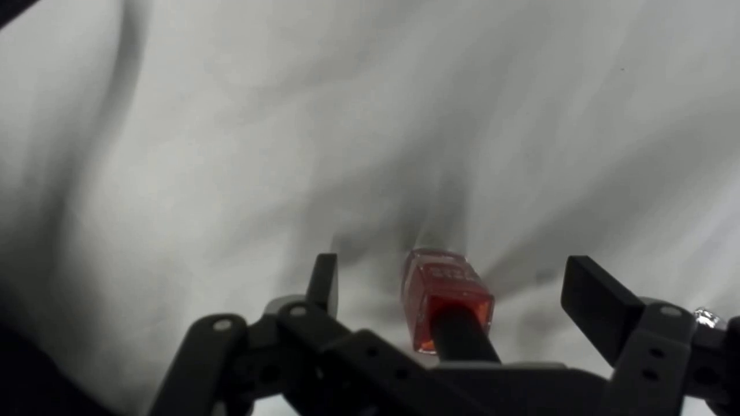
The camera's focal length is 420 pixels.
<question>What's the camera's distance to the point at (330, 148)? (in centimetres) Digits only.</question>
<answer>18.2</answer>
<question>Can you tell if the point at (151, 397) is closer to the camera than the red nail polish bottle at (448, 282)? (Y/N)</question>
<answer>N</answer>
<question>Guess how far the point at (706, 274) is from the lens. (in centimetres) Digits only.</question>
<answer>19.8</answer>
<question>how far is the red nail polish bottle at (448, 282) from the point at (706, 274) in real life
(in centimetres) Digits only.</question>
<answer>13.2</answer>
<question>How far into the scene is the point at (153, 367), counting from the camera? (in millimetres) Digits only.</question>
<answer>205</answer>
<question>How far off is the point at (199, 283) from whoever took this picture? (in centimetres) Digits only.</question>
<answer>19.5</answer>
